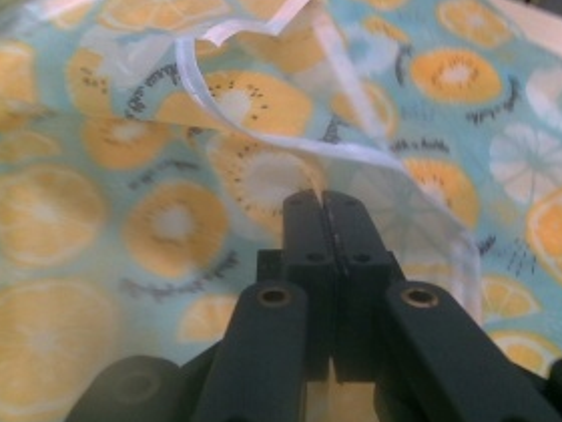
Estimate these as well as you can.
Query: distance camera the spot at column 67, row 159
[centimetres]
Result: ~18.4 centimetres
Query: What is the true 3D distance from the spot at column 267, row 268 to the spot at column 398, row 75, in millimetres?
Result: ~181 millimetres
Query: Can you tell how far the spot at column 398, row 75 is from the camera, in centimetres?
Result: ~23.5 centimetres
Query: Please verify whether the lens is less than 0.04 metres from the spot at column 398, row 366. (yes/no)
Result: no
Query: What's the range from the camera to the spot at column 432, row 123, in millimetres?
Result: ~220 millimetres
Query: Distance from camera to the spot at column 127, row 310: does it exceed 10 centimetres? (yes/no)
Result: yes
